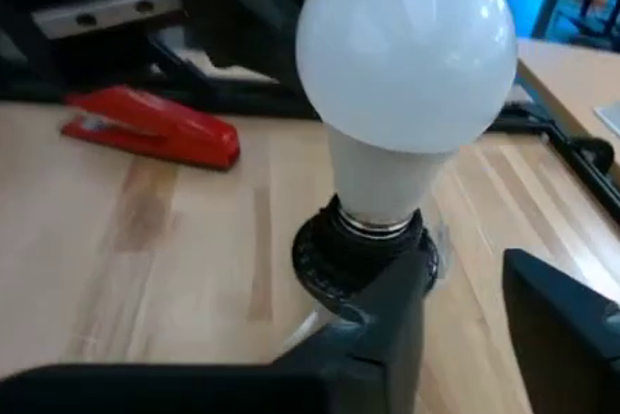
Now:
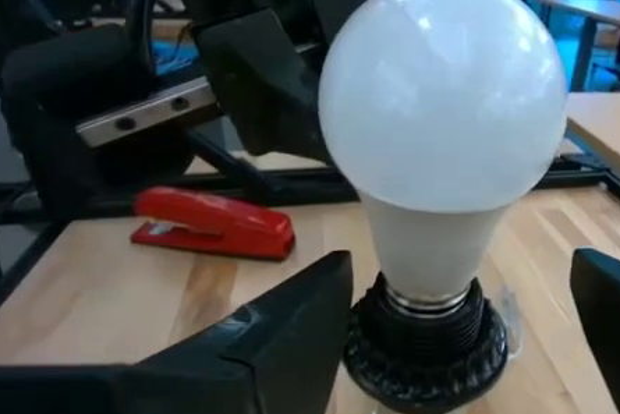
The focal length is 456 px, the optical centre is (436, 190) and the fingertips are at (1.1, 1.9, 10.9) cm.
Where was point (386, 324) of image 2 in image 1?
[336, 240]
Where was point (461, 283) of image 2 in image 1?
[406, 212]
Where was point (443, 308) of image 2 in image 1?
[388, 231]
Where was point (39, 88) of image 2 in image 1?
out of view
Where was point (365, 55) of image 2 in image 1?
[345, 0]
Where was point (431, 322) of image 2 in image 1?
[375, 242]
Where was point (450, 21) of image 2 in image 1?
out of view
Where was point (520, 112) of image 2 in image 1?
[474, 72]
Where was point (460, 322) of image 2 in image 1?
[400, 245]
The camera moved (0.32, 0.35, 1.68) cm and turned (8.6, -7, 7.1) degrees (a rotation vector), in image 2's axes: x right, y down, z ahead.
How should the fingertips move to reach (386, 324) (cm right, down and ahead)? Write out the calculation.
Same point in image 1: (336, 240)
Lens distortion: small
Without the rotation = (336, 240) rotated by (-8.6, 7, -7.1) degrees = (402, 318)
Shift in x = 402 − 386 = 16 px
Pixels from centre = 402 − 436 = -34 px
Depth = (focal length × move right − pixels from centre × move ahead) / shift = (456 × 0.32 − (-34) × 1.68) / 16 = (145.92 − (-57.12)) / 16 = 203.04 / 16 = 12.7 cm
Right of the camera = (x − centre x) × depth / focal length = (386 − 436) × 12.7 / 456 = -1.4 cm
Down from the camera = (y − centre y) × depth / focal length = (324 − 190) × 12.7 / 456 = 3.7 cm
From the fingertips = (right, down, depth) − fingertips = (-1.4, 3.7, 12.7) − (1.1, 1.9, 10.9) = (-2.5, 1.8, 1.8) cm
Between the fingers? no
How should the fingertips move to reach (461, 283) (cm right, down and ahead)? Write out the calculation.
Same point in image 1: (406, 212)
Lens distortion: small
Without the rotation = (406, 212) rotated by (-8.6, 7, -7.1) degrees = (469, 282)
Shift in x = 469 − 461 = 8 px, too small to triangulate
Depth ≈ 12.5 cm
Right of the camera = (x − centre x) × depth / focal length = (461 − 436) × 12.5 / 456 = 0.7 cm
Down from the camera = (y − centre y) × depth / focal length = (283 − 190) × 12.5 / 456 = 2.5 cm
From the fingertips = (right, down, depth) − fingertips = (0.7, 2.5, 12.5) − (1.1, 1.9, 10.9) = (-0.4, 0.6, 1.6) cm
Between the fingers? maybe
